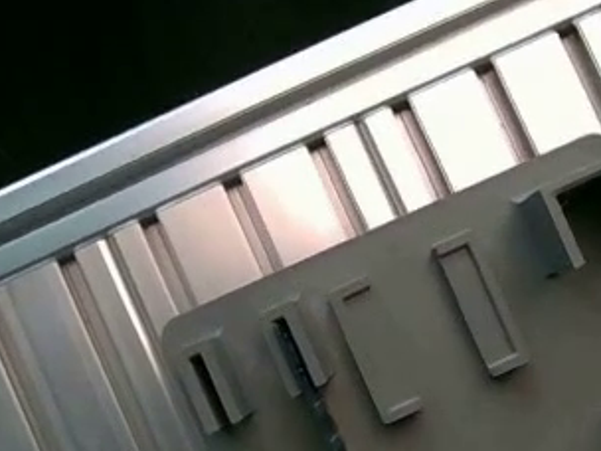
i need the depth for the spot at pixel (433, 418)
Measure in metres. 0.32 metres.
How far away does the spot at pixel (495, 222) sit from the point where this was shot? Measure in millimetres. 326 millimetres.
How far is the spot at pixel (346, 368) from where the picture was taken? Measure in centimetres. 32 centimetres.
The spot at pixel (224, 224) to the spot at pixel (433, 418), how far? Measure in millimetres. 121 millimetres.
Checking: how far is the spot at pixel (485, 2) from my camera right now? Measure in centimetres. 34 centimetres.
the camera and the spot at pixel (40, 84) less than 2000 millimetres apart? Yes.
